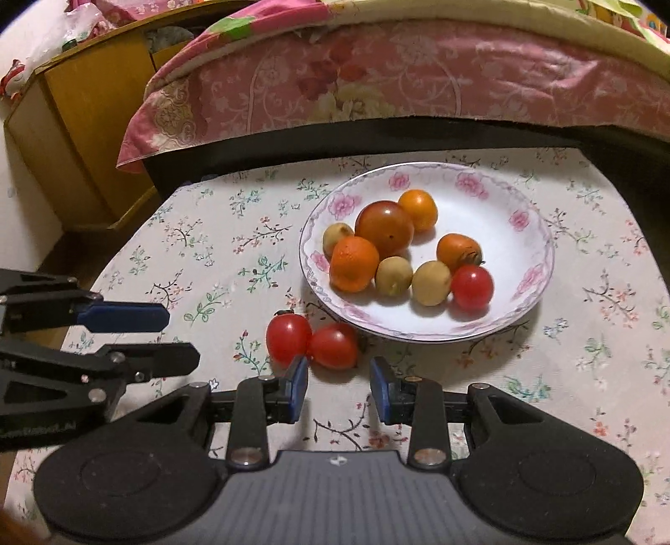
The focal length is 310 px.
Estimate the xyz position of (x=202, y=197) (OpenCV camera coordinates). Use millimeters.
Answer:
(-173, -121, 368)

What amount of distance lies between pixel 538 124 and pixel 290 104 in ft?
0.924

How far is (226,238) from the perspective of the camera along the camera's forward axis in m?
0.304

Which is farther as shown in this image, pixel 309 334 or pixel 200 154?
pixel 200 154

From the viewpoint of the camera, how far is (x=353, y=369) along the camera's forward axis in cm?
19.2

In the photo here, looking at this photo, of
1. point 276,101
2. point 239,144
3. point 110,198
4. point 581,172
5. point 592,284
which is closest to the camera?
point 592,284

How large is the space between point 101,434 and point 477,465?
0.264 ft

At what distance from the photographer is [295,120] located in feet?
1.073

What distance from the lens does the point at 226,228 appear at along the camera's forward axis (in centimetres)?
31.5

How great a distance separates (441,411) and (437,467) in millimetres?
25

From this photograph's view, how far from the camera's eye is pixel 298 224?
292 millimetres

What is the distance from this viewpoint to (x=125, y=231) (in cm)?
72.2

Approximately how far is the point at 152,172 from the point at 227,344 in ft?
1.244

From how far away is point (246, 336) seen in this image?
8.79 inches

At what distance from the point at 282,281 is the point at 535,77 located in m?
0.326

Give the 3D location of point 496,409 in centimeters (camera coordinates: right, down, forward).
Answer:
(4.7, 3.5, 7.8)

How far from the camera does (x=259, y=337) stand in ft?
0.726

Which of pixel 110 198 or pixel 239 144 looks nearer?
pixel 239 144

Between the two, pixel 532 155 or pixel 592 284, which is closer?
pixel 592 284

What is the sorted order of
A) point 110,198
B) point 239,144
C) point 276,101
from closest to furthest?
point 276,101
point 239,144
point 110,198

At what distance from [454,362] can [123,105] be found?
3.170 ft

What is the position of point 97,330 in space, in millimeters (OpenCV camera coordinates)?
(-134, 22, 138)

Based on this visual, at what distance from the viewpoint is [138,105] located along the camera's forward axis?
65.0 centimetres
